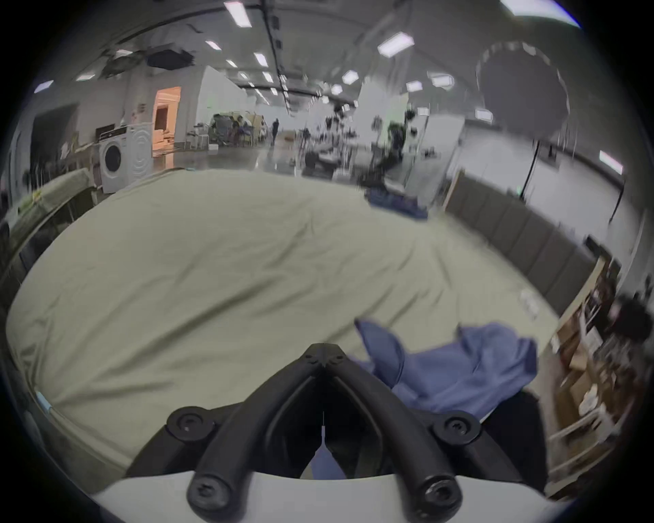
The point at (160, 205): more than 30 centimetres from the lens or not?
yep
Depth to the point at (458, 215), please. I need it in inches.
I'd estimate 44.8 inches.
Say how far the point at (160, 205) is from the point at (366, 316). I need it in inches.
It comes to 24.3 inches.
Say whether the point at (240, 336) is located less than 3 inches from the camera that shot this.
nope
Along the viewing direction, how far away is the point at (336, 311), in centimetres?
Somewhere near 26.6 centimetres.
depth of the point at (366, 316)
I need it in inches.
10.7 inches or so.
